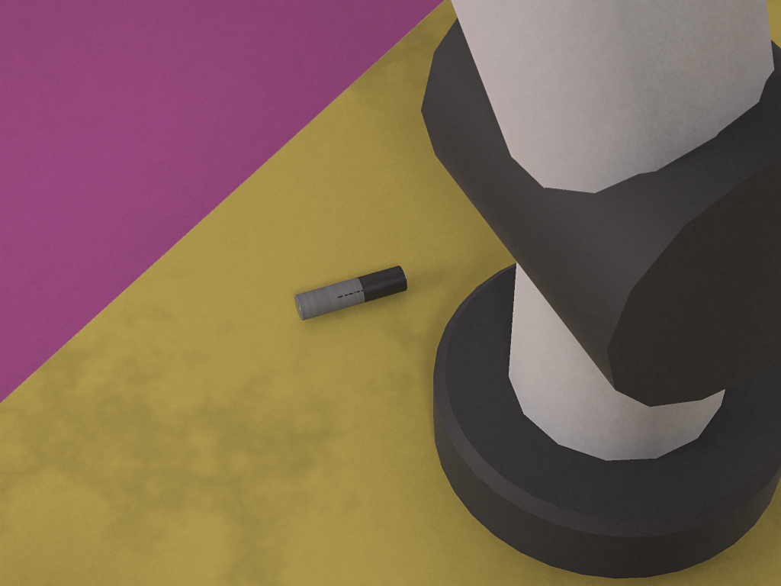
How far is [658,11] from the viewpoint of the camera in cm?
30.0

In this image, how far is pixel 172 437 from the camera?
508 mm

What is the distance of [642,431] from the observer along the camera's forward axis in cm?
44.3

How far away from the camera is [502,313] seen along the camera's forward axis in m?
0.497

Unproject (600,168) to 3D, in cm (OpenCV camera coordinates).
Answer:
(5.3, -3.1, 34.6)

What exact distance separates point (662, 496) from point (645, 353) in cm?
9.3

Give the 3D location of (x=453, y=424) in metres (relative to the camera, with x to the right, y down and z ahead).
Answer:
(0.021, 0.045, 0.468)

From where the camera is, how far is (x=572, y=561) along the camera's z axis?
0.459 m

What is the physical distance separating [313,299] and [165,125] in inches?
49.40

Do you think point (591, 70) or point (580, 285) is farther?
point (580, 285)

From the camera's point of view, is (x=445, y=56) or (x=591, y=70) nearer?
(x=591, y=70)

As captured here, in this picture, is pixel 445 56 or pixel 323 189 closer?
pixel 445 56

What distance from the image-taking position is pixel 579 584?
1.525 feet

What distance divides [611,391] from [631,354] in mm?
63

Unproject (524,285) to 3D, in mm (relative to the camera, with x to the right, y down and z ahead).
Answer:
(42, -2, 430)

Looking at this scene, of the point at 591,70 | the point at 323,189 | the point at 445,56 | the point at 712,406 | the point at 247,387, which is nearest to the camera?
the point at 591,70

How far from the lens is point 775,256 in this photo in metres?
0.366

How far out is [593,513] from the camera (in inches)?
17.41

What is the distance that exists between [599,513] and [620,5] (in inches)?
7.82

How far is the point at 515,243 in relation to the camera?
395 mm

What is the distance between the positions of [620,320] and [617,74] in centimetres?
6.9

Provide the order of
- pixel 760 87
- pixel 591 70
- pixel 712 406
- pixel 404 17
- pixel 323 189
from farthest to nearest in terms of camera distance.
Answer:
pixel 404 17 > pixel 323 189 > pixel 712 406 > pixel 760 87 > pixel 591 70

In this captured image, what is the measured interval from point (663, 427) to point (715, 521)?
3.5cm
